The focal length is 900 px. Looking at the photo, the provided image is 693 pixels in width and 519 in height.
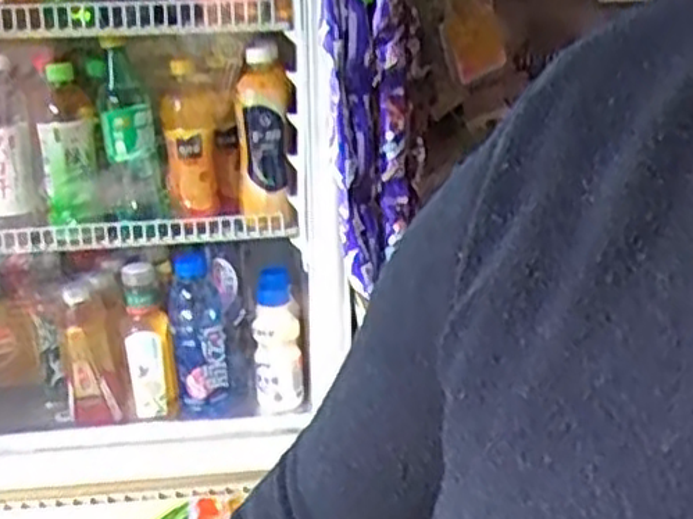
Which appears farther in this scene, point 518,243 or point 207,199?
point 207,199

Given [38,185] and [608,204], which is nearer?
[608,204]

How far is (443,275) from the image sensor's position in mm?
272

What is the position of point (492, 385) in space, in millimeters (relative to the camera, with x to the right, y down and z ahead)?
(38, 33, 237)

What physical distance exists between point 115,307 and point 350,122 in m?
0.398

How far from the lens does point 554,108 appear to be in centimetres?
24.9

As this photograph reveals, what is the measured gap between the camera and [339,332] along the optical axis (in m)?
1.045

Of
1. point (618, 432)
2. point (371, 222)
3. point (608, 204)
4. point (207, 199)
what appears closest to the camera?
point (618, 432)

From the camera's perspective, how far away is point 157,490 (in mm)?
1035

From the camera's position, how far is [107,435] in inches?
41.56

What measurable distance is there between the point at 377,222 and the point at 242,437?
32.7 cm

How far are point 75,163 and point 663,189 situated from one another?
89.3 centimetres

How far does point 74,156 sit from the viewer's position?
1.007 metres

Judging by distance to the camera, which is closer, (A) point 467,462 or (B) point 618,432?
(B) point 618,432

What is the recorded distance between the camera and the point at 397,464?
1.019 ft

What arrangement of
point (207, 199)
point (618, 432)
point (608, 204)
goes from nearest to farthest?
point (618, 432) → point (608, 204) → point (207, 199)

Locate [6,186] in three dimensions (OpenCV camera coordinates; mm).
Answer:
(-391, -84, 1014)

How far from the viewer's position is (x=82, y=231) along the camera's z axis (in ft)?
3.330

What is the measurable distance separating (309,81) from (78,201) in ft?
0.980

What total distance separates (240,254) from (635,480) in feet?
3.166

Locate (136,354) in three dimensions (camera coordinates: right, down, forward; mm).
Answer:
(-255, 116, 1082)

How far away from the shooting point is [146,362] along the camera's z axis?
1093 mm

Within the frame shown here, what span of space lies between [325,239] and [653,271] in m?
0.860
